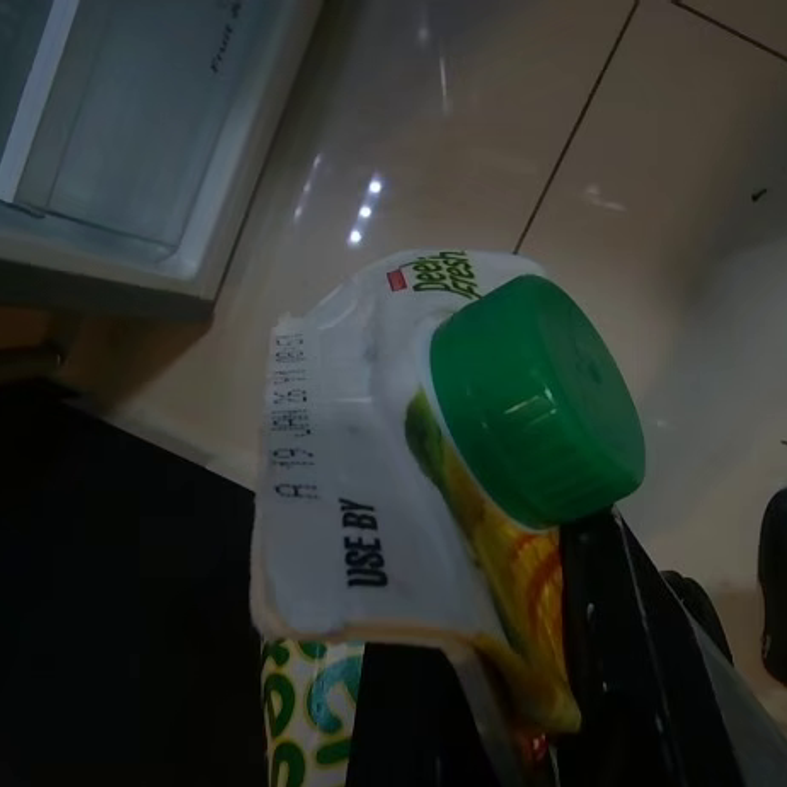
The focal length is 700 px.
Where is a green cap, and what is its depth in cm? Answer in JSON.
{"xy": [535, 401], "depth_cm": 6.8}
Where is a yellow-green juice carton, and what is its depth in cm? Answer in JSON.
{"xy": [346, 513], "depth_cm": 6.4}
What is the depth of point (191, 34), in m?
0.472
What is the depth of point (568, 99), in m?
0.631
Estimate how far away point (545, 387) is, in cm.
6.7
